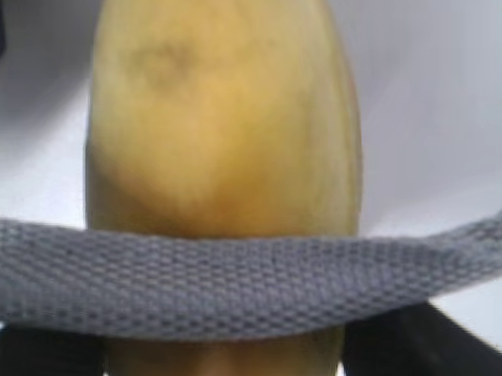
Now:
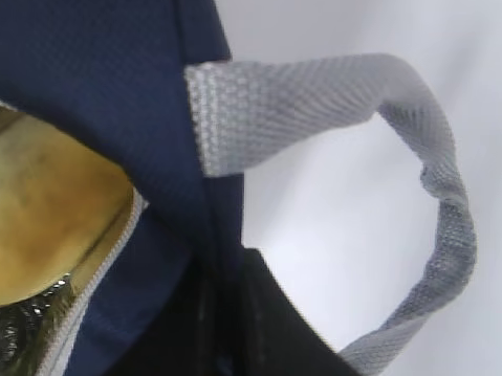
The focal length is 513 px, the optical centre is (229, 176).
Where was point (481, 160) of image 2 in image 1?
out of view
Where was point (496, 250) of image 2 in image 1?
out of view
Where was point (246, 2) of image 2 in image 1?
out of view
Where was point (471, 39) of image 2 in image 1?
out of view
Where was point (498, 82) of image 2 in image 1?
out of view
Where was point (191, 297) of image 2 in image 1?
on the gripper
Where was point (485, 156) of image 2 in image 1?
out of view
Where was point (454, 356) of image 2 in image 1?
out of view
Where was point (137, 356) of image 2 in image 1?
on the gripper
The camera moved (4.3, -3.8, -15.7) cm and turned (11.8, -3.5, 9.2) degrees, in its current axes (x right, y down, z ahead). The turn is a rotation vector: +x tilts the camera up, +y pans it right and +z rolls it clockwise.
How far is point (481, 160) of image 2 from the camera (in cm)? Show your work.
In image 1: out of view, so can't triangulate
Depth: about 27.9 cm
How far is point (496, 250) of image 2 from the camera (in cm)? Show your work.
In image 1: out of view, so can't triangulate
Depth: about 28.0 cm
